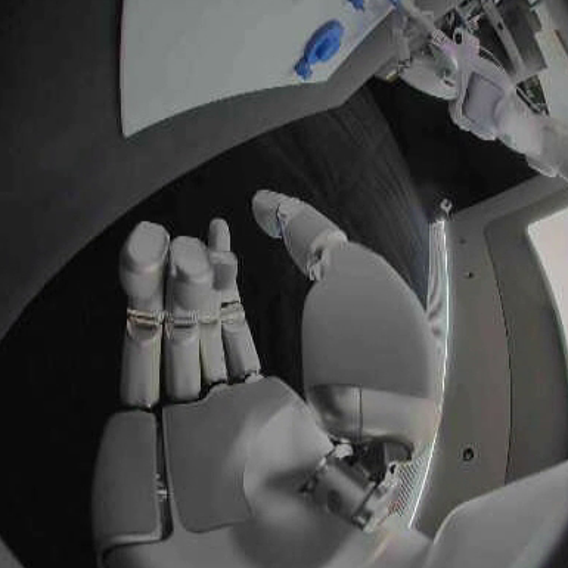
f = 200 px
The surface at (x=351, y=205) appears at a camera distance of 124 cm.
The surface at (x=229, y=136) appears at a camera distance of 28 cm.
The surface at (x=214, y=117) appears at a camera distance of 21 cm.
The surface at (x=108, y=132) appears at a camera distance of 10 cm.
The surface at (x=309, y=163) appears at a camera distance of 104 cm.
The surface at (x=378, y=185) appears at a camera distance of 157 cm.
